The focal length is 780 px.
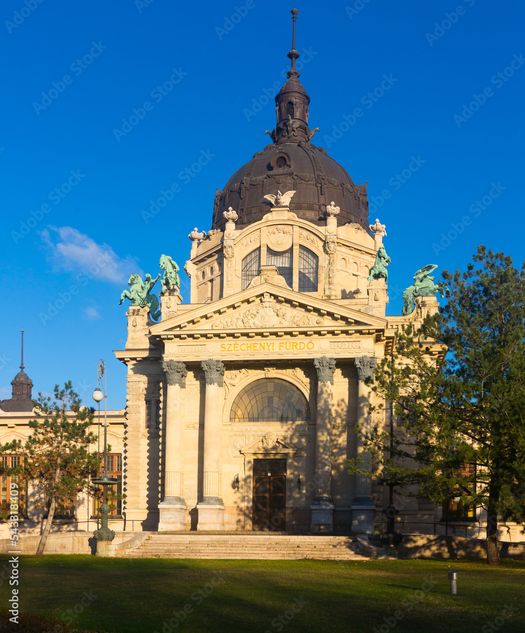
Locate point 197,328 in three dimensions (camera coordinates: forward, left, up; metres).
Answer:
(45.09, 3.76, -0.72)

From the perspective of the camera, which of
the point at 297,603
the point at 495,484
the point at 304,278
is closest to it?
the point at 297,603

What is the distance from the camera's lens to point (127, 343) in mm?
50625

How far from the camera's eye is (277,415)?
46.4 m

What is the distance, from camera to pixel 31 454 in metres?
45.7

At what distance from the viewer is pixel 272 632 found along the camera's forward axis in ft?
53.9

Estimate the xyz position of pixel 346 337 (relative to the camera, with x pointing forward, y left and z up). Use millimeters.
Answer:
(44219, -4805, -1174)

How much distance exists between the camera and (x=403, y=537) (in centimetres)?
3653

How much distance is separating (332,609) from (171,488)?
1029 inches

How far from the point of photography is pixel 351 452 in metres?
44.4

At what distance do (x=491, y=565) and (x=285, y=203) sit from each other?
99.5ft

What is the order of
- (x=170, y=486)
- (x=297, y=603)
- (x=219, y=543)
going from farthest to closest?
(x=170, y=486) → (x=219, y=543) → (x=297, y=603)

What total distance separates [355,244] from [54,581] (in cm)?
3709

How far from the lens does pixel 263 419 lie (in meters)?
46.6

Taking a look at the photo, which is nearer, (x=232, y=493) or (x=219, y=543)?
(x=219, y=543)

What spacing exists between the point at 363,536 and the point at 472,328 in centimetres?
1197

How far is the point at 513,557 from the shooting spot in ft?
120

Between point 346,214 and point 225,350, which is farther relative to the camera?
point 346,214

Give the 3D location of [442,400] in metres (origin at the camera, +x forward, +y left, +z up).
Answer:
(32.56, -7.56, -3.52)

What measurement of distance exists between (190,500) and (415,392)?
1818 cm

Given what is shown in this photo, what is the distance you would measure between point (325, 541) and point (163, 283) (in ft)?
68.9

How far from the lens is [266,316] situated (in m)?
44.7
